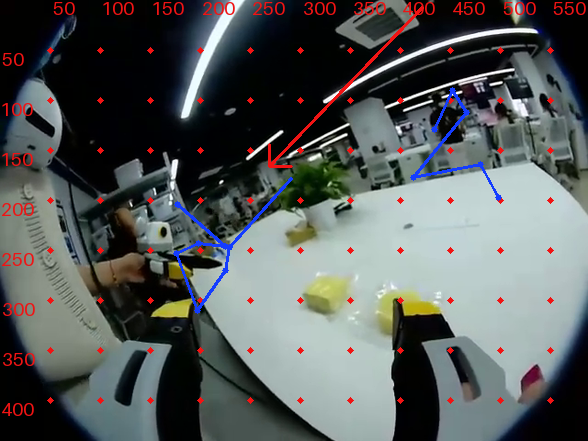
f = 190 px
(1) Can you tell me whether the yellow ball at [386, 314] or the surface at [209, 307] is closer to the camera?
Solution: the yellow ball at [386, 314]
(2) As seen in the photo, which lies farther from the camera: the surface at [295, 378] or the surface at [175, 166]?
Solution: the surface at [175, 166]
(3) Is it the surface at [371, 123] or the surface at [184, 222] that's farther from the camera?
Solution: the surface at [371, 123]
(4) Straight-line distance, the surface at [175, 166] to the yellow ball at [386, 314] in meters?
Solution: about 5.002 meters
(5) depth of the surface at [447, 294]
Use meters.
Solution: about 0.251 meters
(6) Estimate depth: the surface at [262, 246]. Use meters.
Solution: about 1.079 meters
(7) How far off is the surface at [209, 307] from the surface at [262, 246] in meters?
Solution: about 0.528 meters
